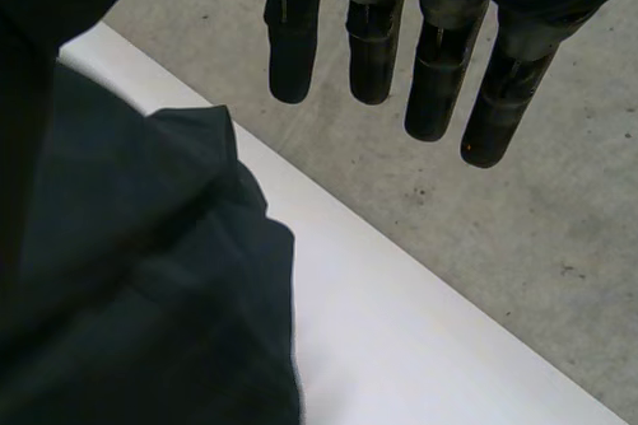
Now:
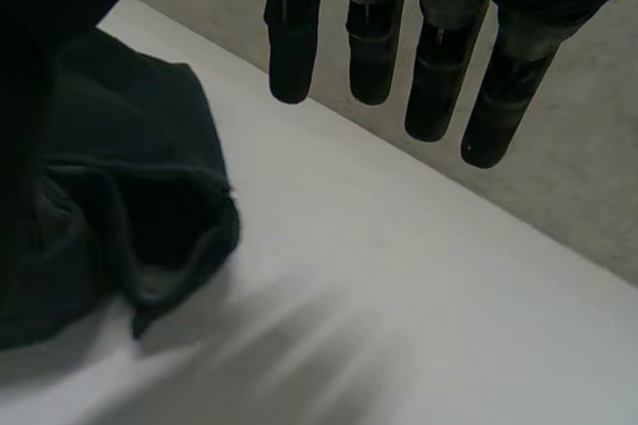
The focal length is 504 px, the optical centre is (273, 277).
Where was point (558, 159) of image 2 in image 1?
[465, 215]
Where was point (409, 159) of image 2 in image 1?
[329, 198]
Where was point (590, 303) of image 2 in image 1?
[477, 355]
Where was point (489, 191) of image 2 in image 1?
[402, 238]
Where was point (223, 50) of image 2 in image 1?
[160, 67]
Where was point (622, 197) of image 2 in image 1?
[518, 258]
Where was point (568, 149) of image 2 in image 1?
[475, 207]
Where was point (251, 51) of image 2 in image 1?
[188, 72]
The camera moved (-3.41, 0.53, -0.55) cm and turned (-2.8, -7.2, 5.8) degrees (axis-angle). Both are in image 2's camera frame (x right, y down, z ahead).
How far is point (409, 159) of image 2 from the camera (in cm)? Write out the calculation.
Same point in image 1: (329, 198)
Lens distortion: small
With the camera's turn undone = (329, 198) rotated by (2.8, 7.2, -5.8) degrees = (385, 162)
Parallax in x = 385 - 409 = -24 px
Pixels from centre = 385 - 273 = 112 px
Depth = (focal length × move right - pixels from centre × move ahead) / parallax = (504 × (-3.41) - 112 × (-0.55)) / (-24) = (-1718.64 - (-61.6)) / (-24) = -1657.04 / (-24) = 69.0 cm
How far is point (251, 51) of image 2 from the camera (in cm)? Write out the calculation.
Same point in image 1: (188, 72)
Lens distortion: small
With the camera's turn undone = (188, 72) rotated by (2.8, 7.2, -5.8) degrees = (229, 53)
Parallax in x = 229 - 251 = -22 px
Pixels from centre = 229 - 273 = -44 px
Depth = (focal length × move right - pixels from centre × move ahead) / parallax = (504 × (-3.41) - (-44) × (-0.55)) / (-22) = (-1718.64 - 24.2) / (-22) = -1742.84 / (-22) = 79.2 cm
